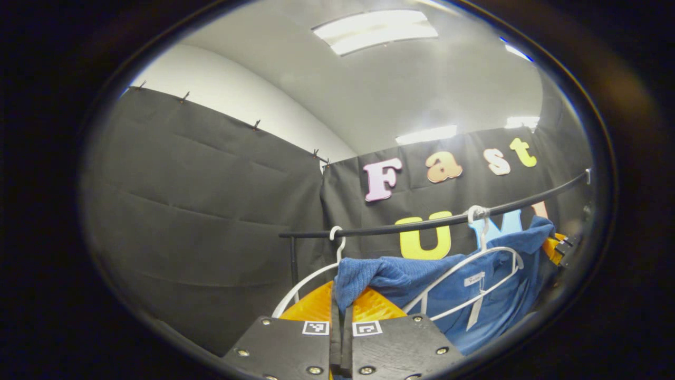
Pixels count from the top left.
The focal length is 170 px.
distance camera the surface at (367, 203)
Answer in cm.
About 106.5 centimetres from the camera.

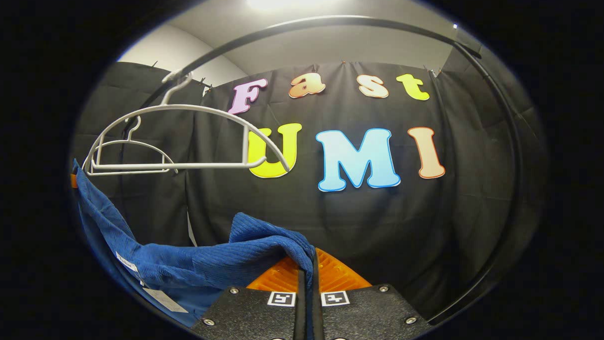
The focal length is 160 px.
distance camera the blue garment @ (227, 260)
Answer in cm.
About 10.9 centimetres from the camera.

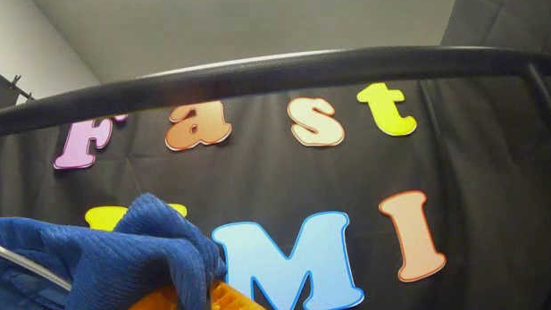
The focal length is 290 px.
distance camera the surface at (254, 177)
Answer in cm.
About 81.7 centimetres from the camera.

